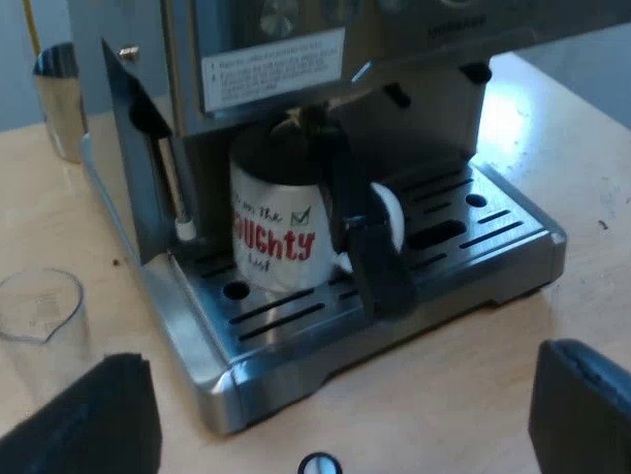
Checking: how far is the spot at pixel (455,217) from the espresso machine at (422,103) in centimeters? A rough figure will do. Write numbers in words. Nine centimetres
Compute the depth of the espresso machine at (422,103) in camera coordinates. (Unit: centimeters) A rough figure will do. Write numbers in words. Fifty centimetres
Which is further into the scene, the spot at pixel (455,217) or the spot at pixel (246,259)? The spot at pixel (455,217)
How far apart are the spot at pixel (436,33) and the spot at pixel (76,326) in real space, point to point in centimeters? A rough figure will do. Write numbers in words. Twenty-five centimetres
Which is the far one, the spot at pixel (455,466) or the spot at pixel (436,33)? The spot at pixel (455,466)
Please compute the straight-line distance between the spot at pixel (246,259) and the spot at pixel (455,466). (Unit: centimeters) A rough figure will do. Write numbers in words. Twenty centimetres
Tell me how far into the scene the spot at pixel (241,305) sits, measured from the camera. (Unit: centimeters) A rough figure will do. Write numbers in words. Forty-three centimetres
